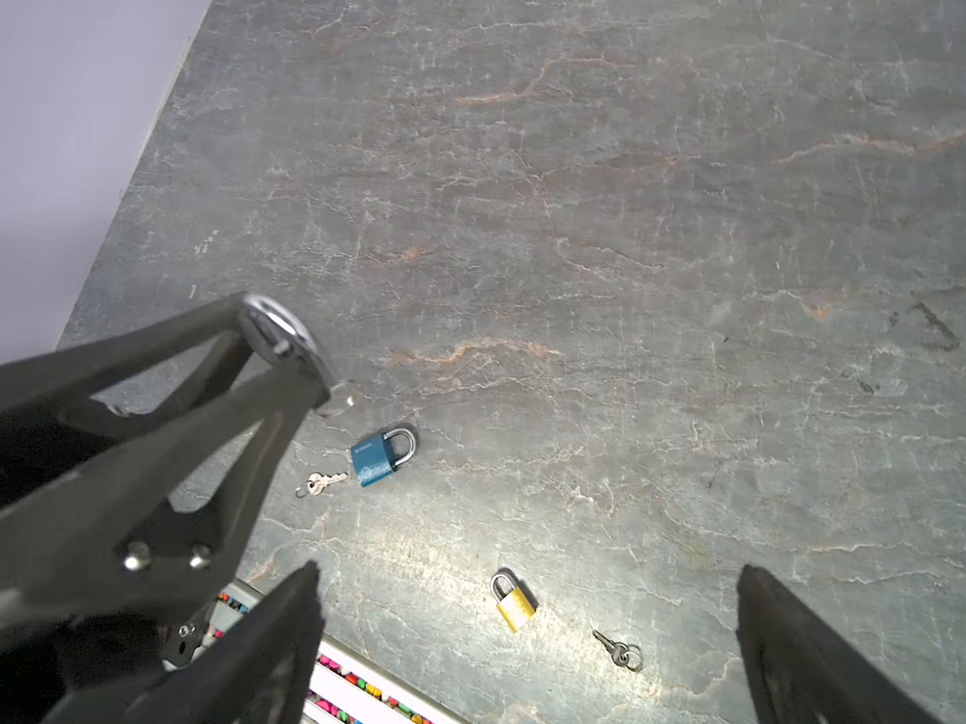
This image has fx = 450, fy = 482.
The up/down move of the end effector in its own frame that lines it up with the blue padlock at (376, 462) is 19 centimetres down.
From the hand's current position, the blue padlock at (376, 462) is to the left.
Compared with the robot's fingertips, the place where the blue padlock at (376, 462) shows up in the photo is higher.
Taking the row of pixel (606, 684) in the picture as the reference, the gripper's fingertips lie above it.
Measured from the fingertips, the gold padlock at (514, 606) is 32 centimetres away.
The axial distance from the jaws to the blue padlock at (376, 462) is 26 centimetres.
